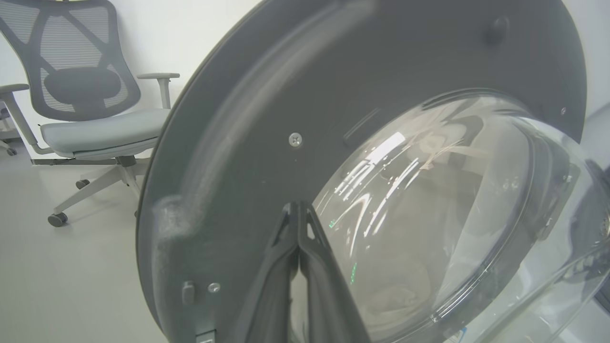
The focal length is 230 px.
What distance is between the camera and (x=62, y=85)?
904mm

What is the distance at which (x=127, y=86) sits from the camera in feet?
3.548

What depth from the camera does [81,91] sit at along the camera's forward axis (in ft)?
3.119

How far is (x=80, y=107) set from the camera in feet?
3.095

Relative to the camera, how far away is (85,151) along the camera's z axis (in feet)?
2.615

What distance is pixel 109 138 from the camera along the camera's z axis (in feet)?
2.719

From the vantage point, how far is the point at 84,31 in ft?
3.113

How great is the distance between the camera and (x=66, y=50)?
0.912m

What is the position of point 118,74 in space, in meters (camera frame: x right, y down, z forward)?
(-0.868, -0.424, 1.057)

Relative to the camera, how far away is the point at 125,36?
1.072 meters
